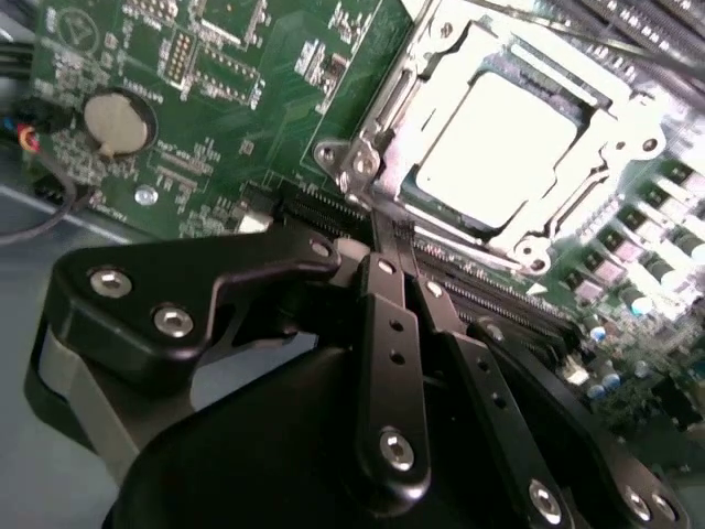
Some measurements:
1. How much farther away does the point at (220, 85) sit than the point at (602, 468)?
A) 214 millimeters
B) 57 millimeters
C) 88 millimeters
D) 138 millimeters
B
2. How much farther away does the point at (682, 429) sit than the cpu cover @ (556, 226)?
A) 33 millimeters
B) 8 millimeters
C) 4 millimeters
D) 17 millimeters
A
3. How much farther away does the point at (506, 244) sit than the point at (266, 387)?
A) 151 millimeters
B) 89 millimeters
B
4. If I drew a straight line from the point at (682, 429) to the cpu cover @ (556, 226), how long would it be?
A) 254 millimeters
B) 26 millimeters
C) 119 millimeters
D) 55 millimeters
C
